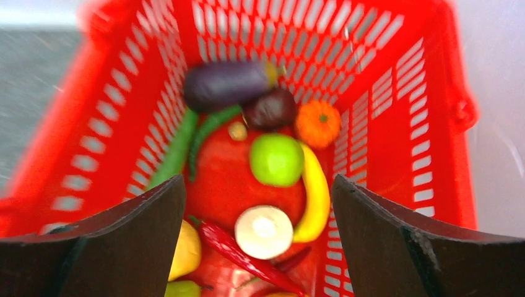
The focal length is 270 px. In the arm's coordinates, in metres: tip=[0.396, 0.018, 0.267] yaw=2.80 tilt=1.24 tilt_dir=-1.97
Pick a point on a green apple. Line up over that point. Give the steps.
Green apple: pixel (276, 151)
Spot straight below the gripper: (230, 220)
Error right in the picture: about 0.055 m
Error up in the picture: about 0.087 m
Picture right, in the arm's axes = (cos(yaw), sin(yaw)) = (cos(2.80), sin(2.80)) = (-0.942, 0.335)
Picture up, in the arm's axes = (-sin(yaw), cos(yaw)) = (-0.335, -0.942)
Move = error right * picture right + error up * picture up = 0.055 * (-0.942, 0.335) + 0.087 * (-0.335, -0.942) = (-0.081, -0.064) m
New position = tip + move = (0.396, 0.018) + (-0.081, -0.064) = (0.315, -0.046) m
Length of the move = sqrt((-0.081)^2 + (-0.064)^2) = 0.103 m
Lined up already (within 0.02 m)? 0.103 >= 0.02, so no
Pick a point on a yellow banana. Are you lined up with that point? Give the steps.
Yellow banana: pixel (309, 228)
Spot straight below the gripper: (230, 220)
Error right in the picture: about 0.109 m
Error up in the picture: about -0.011 m
Picture right, in the arm's axes = (cos(yaw), sin(yaw)) = (cos(2.80), sin(2.80)) = (-0.942, 0.335)
Picture up, in the arm's axes = (-sin(yaw), cos(yaw)) = (-0.335, -0.942)
Move = error right * picture right + error up * picture up = 0.109 * (-0.942, 0.335) + (-0.011) * (-0.335, -0.942) = (-0.099, 0.047) m
New position = tip + move = (0.396, 0.018) + (-0.099, 0.047) = (0.297, 0.065) m
Length of the move = sqrt((-0.099)^2 + 0.047^2) = 0.110 m
Lined up (within 0.02 m)? 0.110 >= 0.02, so no
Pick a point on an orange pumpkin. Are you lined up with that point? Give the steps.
Orange pumpkin: pixel (317, 120)
Spot straight below the gripper: (230, 220)
Error right in the picture: about 0.126 m
Error up in the picture: about 0.149 m
Picture right, in the arm's axes = (cos(yaw), sin(yaw)) = (cos(2.80), sin(2.80)) = (-0.942, 0.335)
Picture up, in the arm's axes = (-sin(yaw), cos(yaw)) = (-0.335, -0.942)
Move = error right * picture right + error up * picture up = 0.126 * (-0.942, 0.335) + 0.149 * (-0.335, -0.942) = (-0.169, -0.098) m
New position = tip + move = (0.396, 0.018) + (-0.169, -0.098) = (0.227, -0.080) m
Length of the move = sqrt((-0.169)^2 + (-0.098)^2) = 0.195 m
Lined up (within 0.02 m)? 0.195 >= 0.02, so no
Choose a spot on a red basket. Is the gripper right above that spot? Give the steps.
Red basket: pixel (367, 52)
Spot straight below the gripper: (230, 220)
Error right in the picture: about 0.157 m
Error up in the picture: about 0.199 m
Picture right, in the arm's axes = (cos(yaw), sin(yaw)) = (cos(2.80), sin(2.80)) = (-0.942, 0.335)
Picture up, in the arm's axes = (-sin(yaw), cos(yaw)) = (-0.335, -0.942)
Move = error right * picture right + error up * picture up = 0.157 * (-0.942, 0.335) + 0.199 * (-0.335, -0.942) = (-0.215, -0.135) m
New position = tip + move = (0.396, 0.018) + (-0.215, -0.135) = (0.181, -0.117) m
Length of the move = sqrt((-0.215)^2 + (-0.135)^2) = 0.254 m
Lined up (within 0.02 m)? 0.254 >= 0.02, so no
